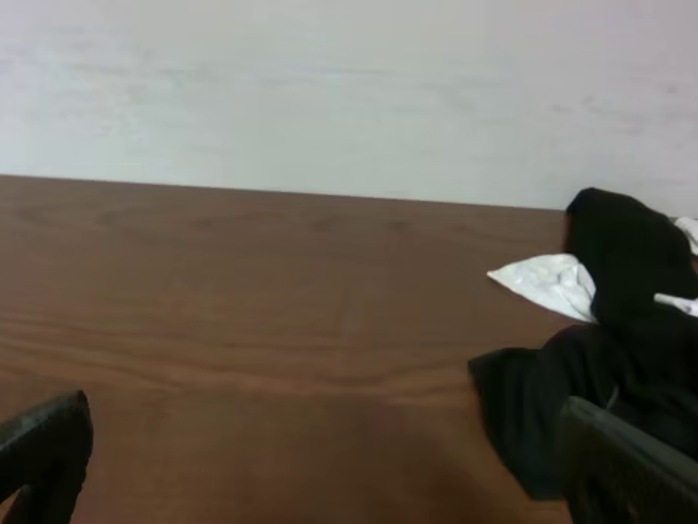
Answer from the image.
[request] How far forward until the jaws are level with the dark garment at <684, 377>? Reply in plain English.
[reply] Roughly 160 millimeters.
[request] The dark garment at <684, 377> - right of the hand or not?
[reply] yes
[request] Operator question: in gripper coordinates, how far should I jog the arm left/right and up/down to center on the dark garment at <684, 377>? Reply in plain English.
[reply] You'd move 220 millimeters right and 113 millimeters down.
